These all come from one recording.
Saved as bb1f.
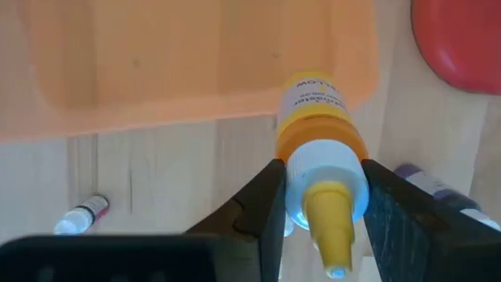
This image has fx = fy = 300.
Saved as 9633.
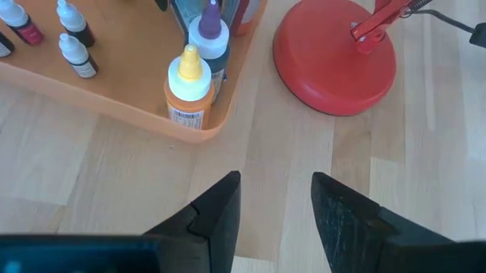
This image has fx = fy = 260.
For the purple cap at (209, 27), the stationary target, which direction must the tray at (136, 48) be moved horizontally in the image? right
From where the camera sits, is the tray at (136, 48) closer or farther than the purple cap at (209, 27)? farther
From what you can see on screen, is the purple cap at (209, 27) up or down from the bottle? up
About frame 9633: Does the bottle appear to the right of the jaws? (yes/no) No.
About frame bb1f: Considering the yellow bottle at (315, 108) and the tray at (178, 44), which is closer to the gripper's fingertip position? yellow bottle
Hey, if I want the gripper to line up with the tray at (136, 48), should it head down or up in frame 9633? up
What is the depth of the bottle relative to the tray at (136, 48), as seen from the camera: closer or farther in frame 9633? closer
